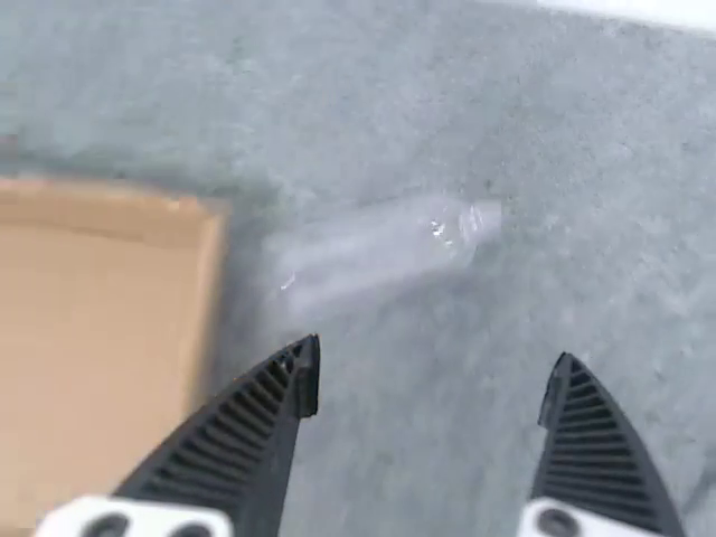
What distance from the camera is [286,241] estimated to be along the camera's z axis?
246 mm

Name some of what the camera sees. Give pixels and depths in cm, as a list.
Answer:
- cardboard box (100, 336): 22.5 cm

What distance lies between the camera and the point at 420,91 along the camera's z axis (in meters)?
0.276

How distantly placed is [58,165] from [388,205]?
0.522ft

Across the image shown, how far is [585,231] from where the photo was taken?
0.889 ft

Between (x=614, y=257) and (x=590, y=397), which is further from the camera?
(x=614, y=257)

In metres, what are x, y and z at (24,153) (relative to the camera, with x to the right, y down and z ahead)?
(-0.163, -0.055, 0.239)

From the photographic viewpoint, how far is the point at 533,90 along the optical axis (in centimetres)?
28.7

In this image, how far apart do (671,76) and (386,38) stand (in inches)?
6.83

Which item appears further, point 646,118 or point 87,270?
point 646,118

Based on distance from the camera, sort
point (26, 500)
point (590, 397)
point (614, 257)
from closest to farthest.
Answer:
1. point (590, 397)
2. point (26, 500)
3. point (614, 257)

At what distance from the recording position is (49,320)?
0.224 m

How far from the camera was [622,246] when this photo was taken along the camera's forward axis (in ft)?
0.894

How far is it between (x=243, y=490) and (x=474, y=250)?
197mm

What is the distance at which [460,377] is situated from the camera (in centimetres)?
24.5

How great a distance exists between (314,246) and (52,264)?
118 millimetres

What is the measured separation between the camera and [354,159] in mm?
261

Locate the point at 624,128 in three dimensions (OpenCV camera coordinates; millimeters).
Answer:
(147, -81, 289)
